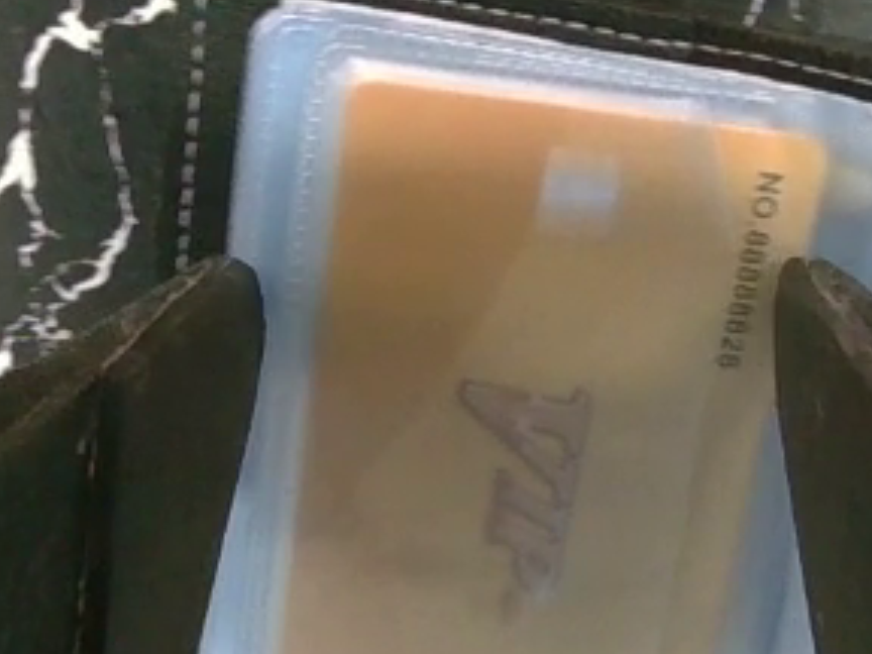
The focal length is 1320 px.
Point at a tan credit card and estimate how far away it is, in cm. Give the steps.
Pixel: (561, 234)
Opposite edges: (309, 396), (754, 453)
Size in pixels = sqrt((754 - 309)^2 + (453 - 396)^2) = 449 px
Real size ≈ 5.3 cm
Depth = focal length * real size / size in pixels = 1320 * 5.3 / 449 = 15.6 cm
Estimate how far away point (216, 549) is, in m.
0.131
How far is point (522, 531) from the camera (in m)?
0.160
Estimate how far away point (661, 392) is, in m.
0.155
